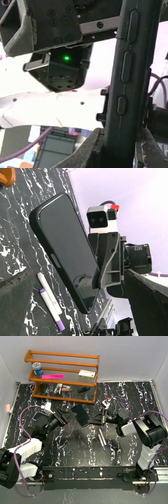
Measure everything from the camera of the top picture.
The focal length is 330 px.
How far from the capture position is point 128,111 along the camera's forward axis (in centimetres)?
11.5

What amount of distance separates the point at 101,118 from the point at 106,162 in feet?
1.313

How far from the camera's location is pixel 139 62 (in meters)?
0.112

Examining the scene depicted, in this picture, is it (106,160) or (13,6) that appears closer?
(106,160)

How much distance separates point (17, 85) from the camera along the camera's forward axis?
0.484 metres

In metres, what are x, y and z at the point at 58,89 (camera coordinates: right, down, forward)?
(-0.032, 0.008, 0.441)

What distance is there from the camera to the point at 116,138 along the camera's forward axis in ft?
0.386

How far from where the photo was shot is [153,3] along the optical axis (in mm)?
108

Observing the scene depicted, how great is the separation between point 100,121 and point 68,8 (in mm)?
285

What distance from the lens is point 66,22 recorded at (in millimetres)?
265

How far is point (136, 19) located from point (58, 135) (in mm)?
2852

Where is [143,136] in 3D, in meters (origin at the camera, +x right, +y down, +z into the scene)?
(0.023, 0.020, 0.123)

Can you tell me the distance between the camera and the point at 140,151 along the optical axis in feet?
0.351

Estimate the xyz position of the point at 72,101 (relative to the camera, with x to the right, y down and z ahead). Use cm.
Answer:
(-1.7, 2.9, 54.1)

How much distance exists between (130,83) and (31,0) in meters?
0.175

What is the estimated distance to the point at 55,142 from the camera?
2.855 meters

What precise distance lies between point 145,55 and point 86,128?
444 mm

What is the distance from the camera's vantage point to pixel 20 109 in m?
0.558

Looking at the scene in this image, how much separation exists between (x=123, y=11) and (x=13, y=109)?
18.57 inches
